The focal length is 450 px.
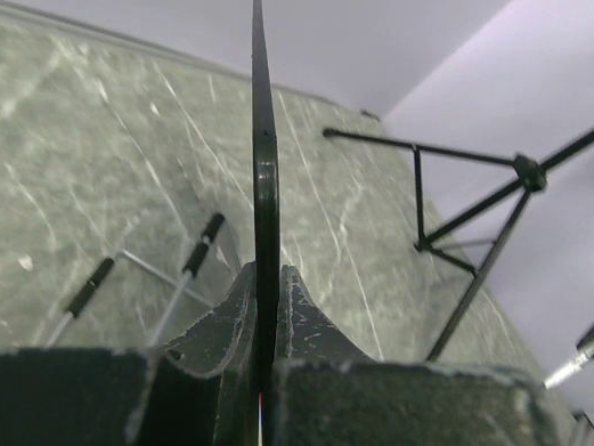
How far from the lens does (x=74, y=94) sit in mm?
444

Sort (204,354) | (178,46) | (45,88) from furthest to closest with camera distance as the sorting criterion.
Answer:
(178,46) → (45,88) → (204,354)

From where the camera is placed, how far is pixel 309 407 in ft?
0.10

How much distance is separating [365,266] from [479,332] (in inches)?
10.31

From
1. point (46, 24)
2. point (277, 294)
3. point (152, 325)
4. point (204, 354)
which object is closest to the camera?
point (204, 354)

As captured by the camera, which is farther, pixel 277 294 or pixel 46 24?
pixel 46 24

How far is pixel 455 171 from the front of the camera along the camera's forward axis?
935mm

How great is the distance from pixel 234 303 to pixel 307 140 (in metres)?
0.63

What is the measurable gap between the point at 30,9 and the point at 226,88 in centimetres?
25.4

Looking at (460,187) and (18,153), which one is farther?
(460,187)

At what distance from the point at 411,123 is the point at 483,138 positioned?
0.16 m

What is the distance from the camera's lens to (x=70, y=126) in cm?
41.5

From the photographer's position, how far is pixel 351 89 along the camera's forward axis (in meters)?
0.89

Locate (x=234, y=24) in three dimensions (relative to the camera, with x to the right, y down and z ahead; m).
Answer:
(-0.089, -0.281, 0.627)

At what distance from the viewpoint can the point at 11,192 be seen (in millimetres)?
341

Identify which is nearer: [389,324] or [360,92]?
[389,324]

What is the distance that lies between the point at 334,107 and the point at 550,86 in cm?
39.8

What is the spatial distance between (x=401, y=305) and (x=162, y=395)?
612mm

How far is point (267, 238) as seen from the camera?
4.14 inches

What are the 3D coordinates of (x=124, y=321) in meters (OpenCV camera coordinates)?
(-0.133, 0.076, 0.342)

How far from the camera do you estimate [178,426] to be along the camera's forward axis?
0.141 ft

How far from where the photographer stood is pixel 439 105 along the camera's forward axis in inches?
37.36

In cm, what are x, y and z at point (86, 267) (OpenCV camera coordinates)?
(-16.5, 3.5, 34.6)
